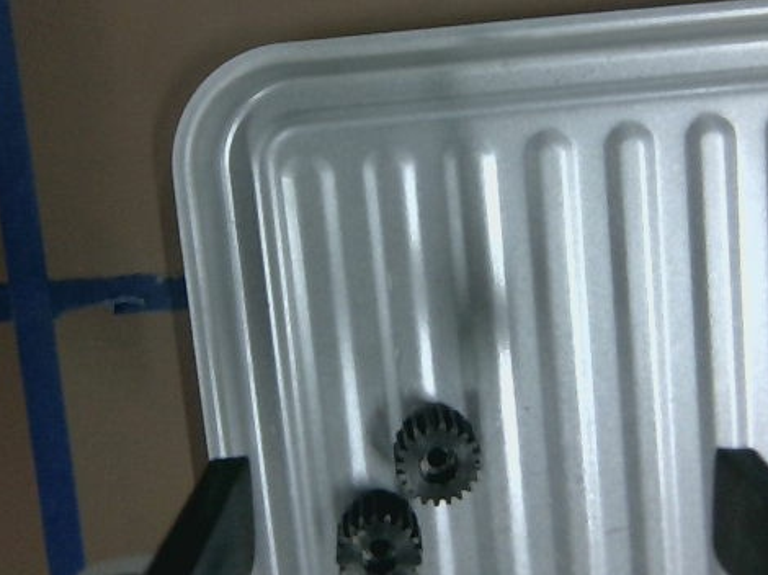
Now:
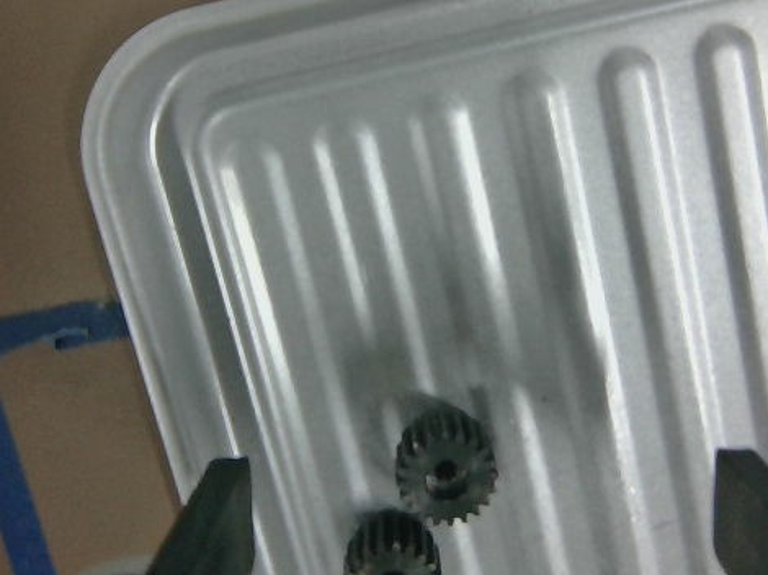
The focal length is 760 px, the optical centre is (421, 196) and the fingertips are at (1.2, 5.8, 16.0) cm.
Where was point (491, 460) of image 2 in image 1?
[478, 453]
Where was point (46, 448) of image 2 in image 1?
[90, 399]
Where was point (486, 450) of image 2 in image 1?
[475, 443]
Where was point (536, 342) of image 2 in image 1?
[526, 357]
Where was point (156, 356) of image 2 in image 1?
[205, 328]
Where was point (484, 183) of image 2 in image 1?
[500, 218]
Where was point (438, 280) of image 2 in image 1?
[451, 294]
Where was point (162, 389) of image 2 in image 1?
[206, 356]
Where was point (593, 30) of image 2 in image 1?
[606, 104]
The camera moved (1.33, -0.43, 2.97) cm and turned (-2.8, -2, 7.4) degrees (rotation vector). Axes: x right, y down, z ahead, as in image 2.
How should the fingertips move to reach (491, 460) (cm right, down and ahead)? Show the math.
In image 1: (478, 453)
Lens distortion: small
Without the rotation = (478, 453) rotated by (2.8, 2, -7.4) degrees = (534, 402)
Disparity in y = 402 − 460 = -58 px
Pixels from centre = 402 − 196 = 206 px
Depth = (focal length × move down − pixels from centre × move ahead) ÷ disparity = (760 × (-0.43) − 206 × 2.97) ÷ (-58) = (-326.8 − 611.82) ÷ (-58) = -938.62 ÷ (-58) = 16.2 cm
Right of the camera = (x − centre x) × depth ÷ focal length = (491 − 421) × 16.2 ÷ 760 = 1.5 cm
Down from the camera = (y − centre y) × depth ÷ focal length = (460 − 196) × 16.2 ÷ 760 = 5.6 cm
Offset = (right, down, depth) − fingertips = (1.5, 5.6, 16.2) − (1.2, 5.8, 16.0) = (0.3, -0.2, 0.2) cm
Between the fingers? yes
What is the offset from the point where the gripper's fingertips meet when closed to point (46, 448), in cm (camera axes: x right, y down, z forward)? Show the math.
In image 1: (90, 399)
Lens distortion: small
Without the rotation = (90, 399) rotated by (2.8, 2, -7.4) degrees = (151, 395)
Disparity in x = 151 − 46 = 105 px
Pixels from centre = 151 − 421 = -270 px
Depth = (focal length × move right − pixels from centre × move ahead) ÷ disparity = (760 × 1.33 − (-270) × 2.97) ÷ 105 = (1010.8 − (-801.9)) ÷ 105 = 1812.7 ÷ 105 = 17.3 cm
Right of the camera = (x − centre x) × depth ÷ focal length = (46 − 421) × 17.3 ÷ 760 = -8.5 cm
Down from the camera = (y − centre y) × depth ÷ focal length = (448 − 196) × 17.3 ÷ 760 = 5.7 cm
Offset = (right, down, depth) − fingertips = (-8.5, 5.7, 17.3) − (1.2, 5.8, 16.0) = (-9.7, -0.1, 1.3) cm
Between the fingers? no
